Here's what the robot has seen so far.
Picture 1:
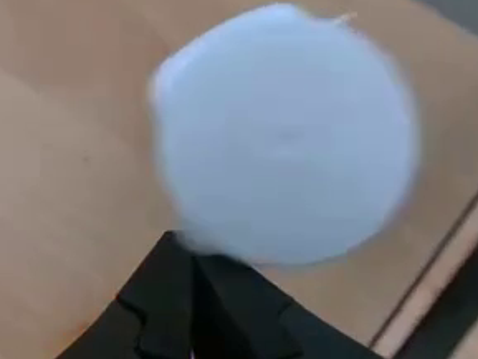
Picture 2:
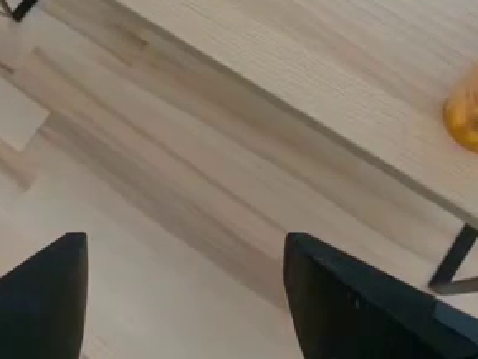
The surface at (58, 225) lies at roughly 40cm from the camera.
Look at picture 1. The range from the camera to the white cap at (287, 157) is 9cm.
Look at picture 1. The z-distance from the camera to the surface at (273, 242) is 10cm.
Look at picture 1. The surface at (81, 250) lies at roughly 17cm from the camera.
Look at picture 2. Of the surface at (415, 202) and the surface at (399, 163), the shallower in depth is the surface at (399, 163).
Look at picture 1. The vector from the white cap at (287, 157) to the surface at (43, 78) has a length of 10cm.
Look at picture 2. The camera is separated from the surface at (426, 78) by 29cm.
